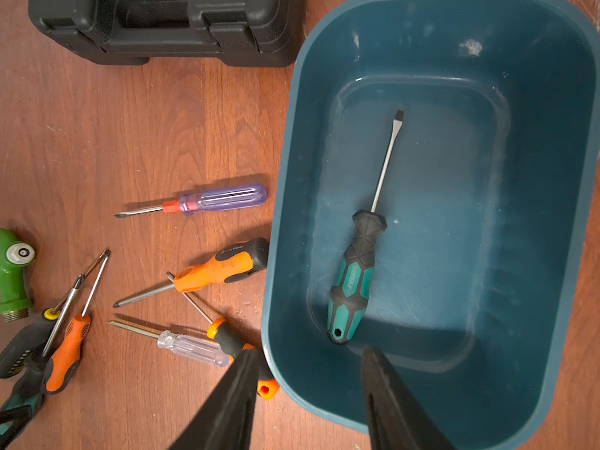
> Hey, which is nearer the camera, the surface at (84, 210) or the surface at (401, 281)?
The surface at (401, 281).
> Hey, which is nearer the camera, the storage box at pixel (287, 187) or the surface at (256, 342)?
The storage box at pixel (287, 187).
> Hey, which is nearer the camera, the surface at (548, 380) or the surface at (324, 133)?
The surface at (548, 380).
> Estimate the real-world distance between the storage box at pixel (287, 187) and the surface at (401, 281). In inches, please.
About 4.6 inches.
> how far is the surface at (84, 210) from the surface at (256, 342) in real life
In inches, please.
About 9.3 inches.
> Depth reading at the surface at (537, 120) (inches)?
About 6.0 inches.
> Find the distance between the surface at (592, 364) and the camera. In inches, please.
About 6.7 inches.
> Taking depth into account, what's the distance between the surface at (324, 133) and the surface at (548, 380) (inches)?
About 8.0 inches.
